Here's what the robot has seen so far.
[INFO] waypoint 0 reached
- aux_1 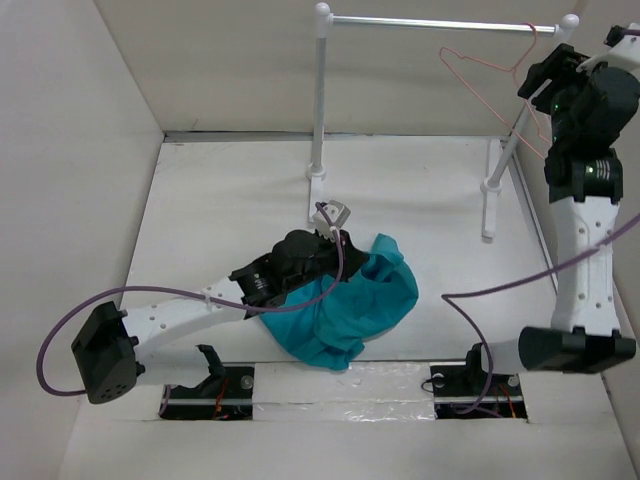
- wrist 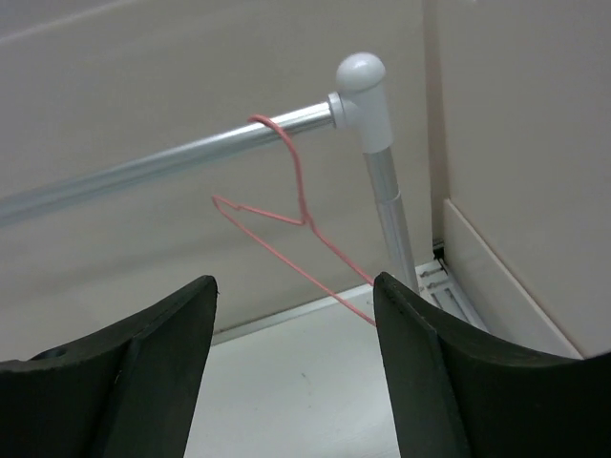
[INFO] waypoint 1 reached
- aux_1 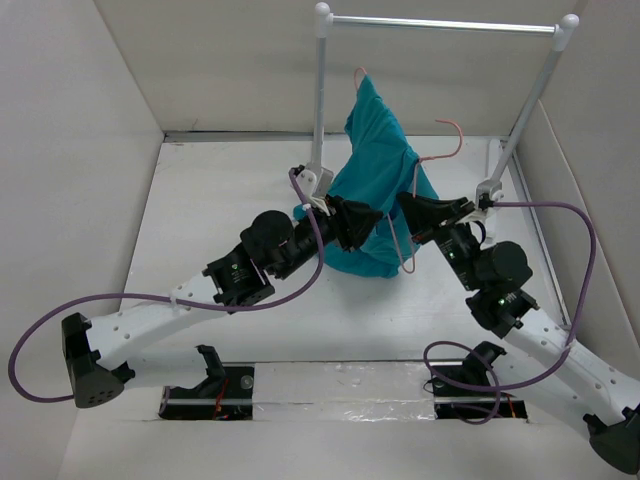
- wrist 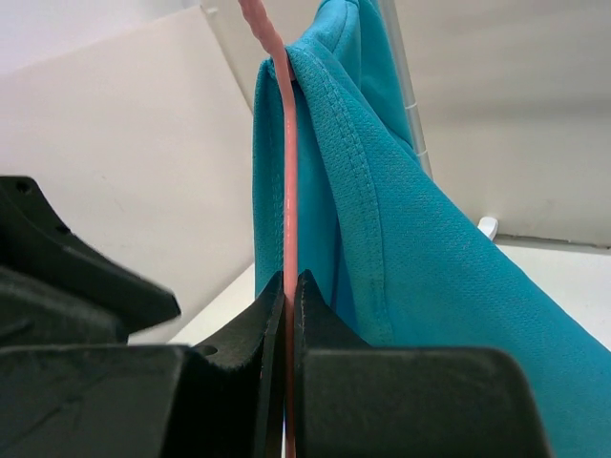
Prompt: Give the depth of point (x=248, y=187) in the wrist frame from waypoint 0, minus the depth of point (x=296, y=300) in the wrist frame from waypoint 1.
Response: 45 centimetres

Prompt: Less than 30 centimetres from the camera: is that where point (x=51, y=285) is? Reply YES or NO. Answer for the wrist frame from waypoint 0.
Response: NO

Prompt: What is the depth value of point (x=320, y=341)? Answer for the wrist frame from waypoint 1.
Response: 8 centimetres

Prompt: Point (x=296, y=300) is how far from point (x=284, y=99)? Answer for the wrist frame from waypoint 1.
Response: 7 centimetres

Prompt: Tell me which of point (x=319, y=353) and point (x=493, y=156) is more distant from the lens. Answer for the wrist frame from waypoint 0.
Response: point (x=319, y=353)

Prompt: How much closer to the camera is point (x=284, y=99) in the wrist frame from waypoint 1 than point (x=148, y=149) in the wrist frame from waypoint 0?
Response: 36 centimetres

